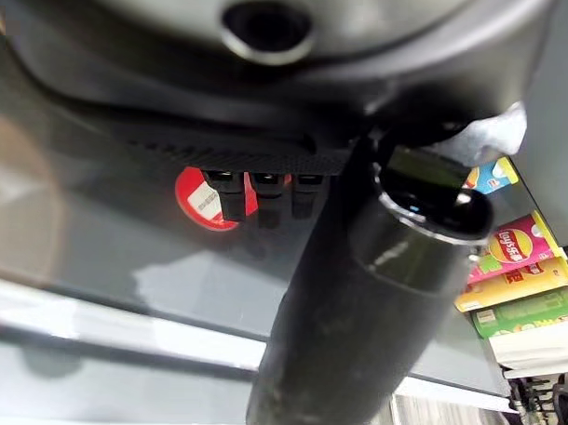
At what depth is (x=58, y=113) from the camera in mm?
192

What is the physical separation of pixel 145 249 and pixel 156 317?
0.147 feet

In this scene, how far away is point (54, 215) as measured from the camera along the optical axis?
170 mm

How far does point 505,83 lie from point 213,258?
0.669ft

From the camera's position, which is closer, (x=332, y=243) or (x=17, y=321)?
(x=332, y=243)

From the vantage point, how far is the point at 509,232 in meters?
0.361

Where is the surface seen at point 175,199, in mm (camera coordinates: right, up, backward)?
(-82, 10, -220)

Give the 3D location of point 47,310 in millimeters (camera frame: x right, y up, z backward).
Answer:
(-121, -51, -151)

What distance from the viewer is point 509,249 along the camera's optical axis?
35.8cm

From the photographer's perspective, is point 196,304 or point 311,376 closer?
point 311,376

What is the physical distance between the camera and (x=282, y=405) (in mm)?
74

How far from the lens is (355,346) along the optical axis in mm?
58

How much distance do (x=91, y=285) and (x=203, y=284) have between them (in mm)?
65

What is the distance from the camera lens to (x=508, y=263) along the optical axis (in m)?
0.357

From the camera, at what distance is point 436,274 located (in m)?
0.047

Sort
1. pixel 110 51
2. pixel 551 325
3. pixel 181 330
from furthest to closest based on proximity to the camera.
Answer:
1. pixel 551 325
2. pixel 181 330
3. pixel 110 51

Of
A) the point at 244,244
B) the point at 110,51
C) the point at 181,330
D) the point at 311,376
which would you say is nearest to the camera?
the point at 110,51

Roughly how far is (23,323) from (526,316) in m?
0.650

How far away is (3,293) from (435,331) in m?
0.188

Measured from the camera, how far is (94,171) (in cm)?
19.3

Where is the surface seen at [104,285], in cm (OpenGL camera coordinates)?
(-10.4, -4.3, -17.0)

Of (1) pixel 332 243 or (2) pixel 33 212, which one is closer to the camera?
(1) pixel 332 243

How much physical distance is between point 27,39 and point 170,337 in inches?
6.88
